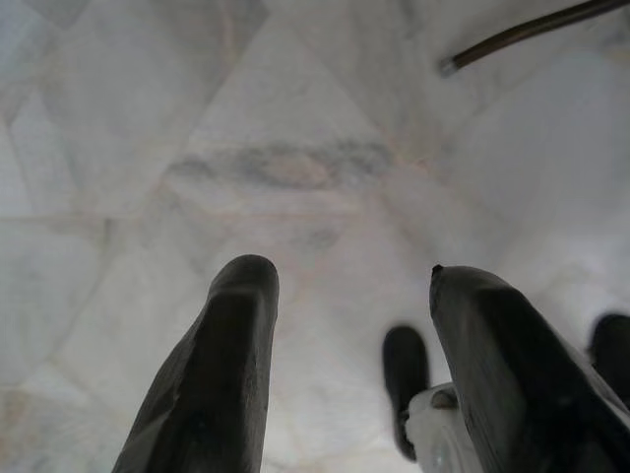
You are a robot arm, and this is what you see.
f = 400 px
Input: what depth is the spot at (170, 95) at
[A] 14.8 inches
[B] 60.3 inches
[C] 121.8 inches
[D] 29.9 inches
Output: [D]
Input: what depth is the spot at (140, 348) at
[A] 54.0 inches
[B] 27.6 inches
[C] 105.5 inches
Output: [B]
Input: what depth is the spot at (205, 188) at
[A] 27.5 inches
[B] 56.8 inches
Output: [A]
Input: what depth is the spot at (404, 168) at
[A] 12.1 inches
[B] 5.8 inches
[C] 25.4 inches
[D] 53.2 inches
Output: [C]
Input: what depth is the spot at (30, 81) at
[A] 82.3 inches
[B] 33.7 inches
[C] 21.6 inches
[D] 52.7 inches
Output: [B]
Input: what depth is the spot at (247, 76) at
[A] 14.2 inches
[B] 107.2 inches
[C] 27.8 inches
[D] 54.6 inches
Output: [C]
